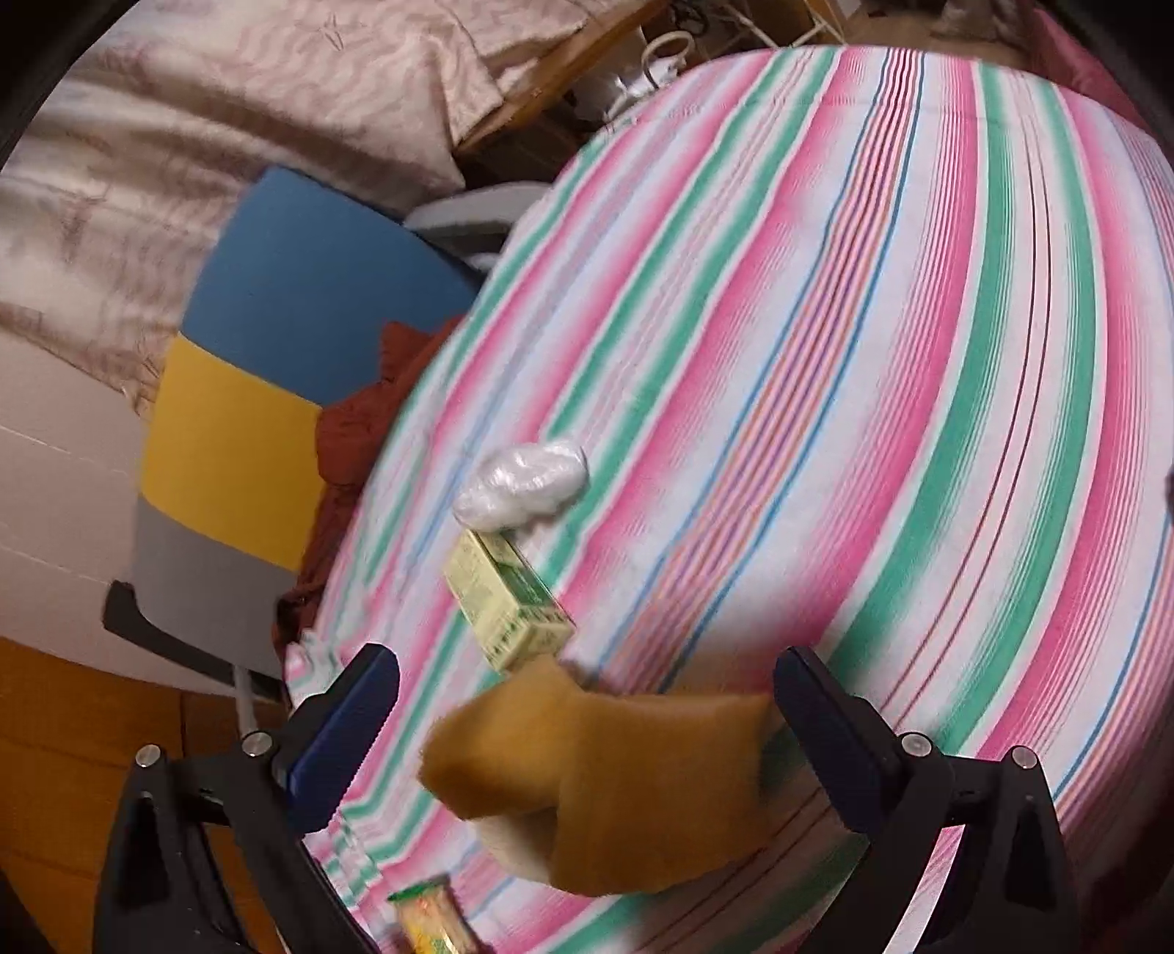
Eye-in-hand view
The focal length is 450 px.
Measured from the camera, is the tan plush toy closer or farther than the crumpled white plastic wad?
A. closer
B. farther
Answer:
A
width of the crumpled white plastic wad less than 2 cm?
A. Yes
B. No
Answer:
B
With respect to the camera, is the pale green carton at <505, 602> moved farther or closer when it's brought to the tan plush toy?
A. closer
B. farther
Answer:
A
